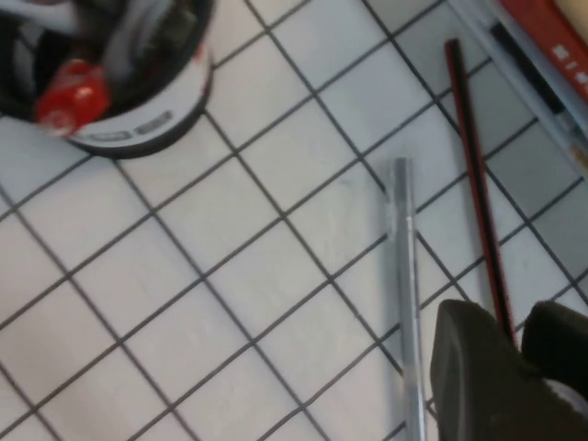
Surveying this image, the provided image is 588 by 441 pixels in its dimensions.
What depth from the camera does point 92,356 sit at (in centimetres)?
26.1

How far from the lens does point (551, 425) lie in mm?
67

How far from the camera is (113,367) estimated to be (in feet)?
0.859

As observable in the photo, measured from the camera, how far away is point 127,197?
26.6 centimetres

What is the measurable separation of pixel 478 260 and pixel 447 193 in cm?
3.7

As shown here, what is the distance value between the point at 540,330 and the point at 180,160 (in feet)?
0.656

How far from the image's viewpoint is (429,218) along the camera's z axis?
0.277m

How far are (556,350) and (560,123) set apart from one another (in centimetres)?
20.9

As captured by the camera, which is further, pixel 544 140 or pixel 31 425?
pixel 544 140

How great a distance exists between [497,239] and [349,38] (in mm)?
125

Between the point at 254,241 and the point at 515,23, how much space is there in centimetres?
15.1

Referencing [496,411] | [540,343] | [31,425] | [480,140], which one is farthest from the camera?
[480,140]

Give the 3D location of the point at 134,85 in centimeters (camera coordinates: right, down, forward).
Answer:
(-5.5, -5.1, 19.9)

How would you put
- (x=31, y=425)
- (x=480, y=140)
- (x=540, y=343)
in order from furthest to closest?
(x=480, y=140), (x=31, y=425), (x=540, y=343)

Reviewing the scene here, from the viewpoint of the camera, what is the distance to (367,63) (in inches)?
10.96

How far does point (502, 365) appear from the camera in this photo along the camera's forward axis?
86mm

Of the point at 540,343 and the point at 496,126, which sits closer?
the point at 540,343

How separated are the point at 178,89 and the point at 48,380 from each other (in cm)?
15.1

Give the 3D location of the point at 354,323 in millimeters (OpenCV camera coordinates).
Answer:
(32, 47, 272)

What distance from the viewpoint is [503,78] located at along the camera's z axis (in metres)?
0.284

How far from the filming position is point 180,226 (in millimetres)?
267

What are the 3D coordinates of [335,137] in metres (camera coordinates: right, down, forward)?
(0.023, -0.045, 0.275)

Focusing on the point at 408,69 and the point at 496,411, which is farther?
the point at 408,69
